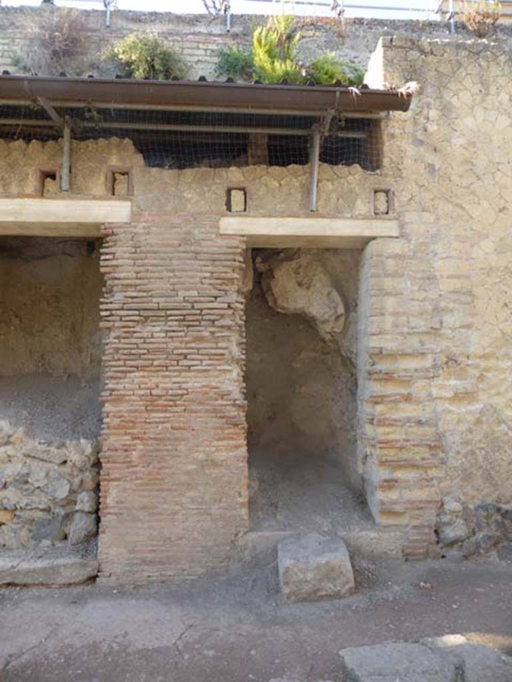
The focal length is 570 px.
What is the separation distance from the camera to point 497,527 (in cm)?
582

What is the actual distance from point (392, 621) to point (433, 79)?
17.6 ft

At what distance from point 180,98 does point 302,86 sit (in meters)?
1.11

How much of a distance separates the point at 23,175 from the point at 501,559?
6142mm

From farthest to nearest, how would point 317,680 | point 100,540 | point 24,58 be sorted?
1. point 24,58
2. point 100,540
3. point 317,680

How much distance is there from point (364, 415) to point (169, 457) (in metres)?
2.08

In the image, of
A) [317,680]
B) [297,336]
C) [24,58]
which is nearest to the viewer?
[317,680]

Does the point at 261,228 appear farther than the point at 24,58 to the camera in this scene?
No

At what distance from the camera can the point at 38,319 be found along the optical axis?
25.7ft

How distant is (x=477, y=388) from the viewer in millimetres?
5973

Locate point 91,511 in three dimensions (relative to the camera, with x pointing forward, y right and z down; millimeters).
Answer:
(5867, -1683, 1741)

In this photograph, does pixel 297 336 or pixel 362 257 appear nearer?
pixel 362 257

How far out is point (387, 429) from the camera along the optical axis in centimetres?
582

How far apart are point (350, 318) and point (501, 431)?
2017 millimetres

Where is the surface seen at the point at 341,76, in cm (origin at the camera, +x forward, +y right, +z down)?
(624, 93, -288)

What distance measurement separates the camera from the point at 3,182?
5773 millimetres

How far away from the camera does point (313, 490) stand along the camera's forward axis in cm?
645

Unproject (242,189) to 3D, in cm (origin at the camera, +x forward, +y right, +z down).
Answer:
(595, -14, -157)

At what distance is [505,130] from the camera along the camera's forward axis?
618 centimetres

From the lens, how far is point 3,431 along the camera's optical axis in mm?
6012

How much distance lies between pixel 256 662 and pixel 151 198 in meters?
4.30

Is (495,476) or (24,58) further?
(24,58)

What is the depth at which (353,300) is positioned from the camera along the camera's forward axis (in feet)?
21.6
